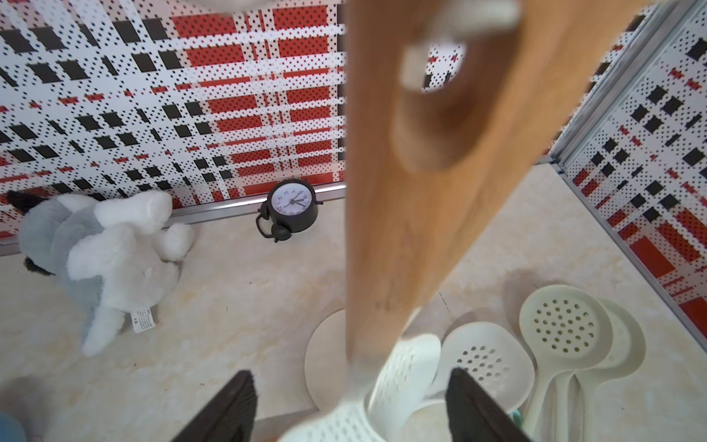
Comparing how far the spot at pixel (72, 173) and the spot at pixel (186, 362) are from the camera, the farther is the spot at pixel (72, 173).
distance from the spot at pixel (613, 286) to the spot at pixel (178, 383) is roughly 0.669 meters
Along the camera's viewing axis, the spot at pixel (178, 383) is 0.357 meters out.
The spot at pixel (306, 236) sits 0.490 meters from the camera.
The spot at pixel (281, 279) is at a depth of 0.443 meters.
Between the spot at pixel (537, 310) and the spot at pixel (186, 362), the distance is 0.502 meters.
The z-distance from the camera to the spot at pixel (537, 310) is 0.403 meters.
